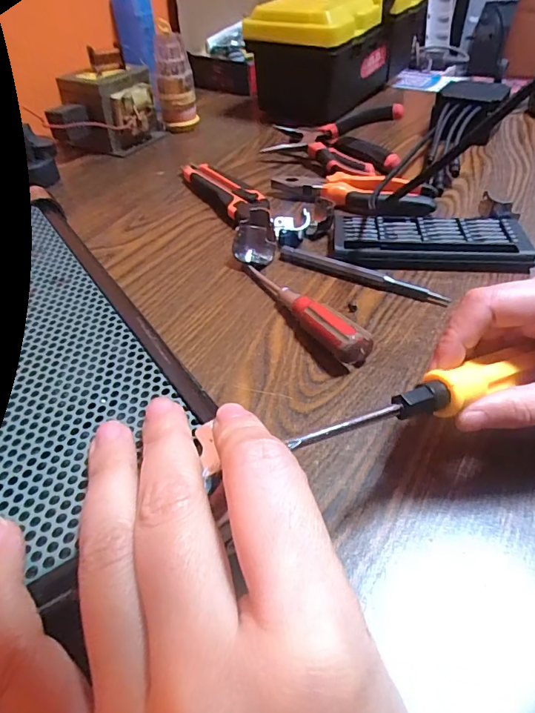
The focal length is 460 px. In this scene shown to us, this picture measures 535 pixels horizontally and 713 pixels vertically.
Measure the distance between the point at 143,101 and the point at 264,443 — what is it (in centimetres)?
58.7

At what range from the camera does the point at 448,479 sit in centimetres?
23.8

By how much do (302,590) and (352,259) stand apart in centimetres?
32.0

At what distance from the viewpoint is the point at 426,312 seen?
335mm

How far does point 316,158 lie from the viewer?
0.531 metres

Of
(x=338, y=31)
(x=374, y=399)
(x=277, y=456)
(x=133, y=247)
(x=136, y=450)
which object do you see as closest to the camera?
(x=277, y=456)

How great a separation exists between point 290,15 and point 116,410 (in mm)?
572

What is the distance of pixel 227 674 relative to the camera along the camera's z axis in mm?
77

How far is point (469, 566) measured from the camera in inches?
8.13

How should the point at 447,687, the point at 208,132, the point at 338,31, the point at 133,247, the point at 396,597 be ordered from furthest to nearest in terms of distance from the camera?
the point at 208,132, the point at 338,31, the point at 133,247, the point at 396,597, the point at 447,687

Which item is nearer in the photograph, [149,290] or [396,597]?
[396,597]

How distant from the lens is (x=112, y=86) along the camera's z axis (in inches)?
20.68

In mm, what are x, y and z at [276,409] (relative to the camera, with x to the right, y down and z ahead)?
(5, 31, 273)

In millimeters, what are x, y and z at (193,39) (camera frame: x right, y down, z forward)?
(-139, -599, 873)

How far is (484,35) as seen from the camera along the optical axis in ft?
4.907

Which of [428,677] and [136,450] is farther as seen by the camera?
[428,677]

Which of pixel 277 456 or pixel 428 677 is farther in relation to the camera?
pixel 428 677

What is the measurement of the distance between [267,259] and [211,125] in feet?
1.216

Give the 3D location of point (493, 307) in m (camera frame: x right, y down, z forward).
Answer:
(0.097, -0.021, 0.199)

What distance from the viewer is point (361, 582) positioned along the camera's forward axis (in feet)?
0.661

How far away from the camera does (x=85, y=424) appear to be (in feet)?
0.483

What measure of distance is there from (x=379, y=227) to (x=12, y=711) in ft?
1.269
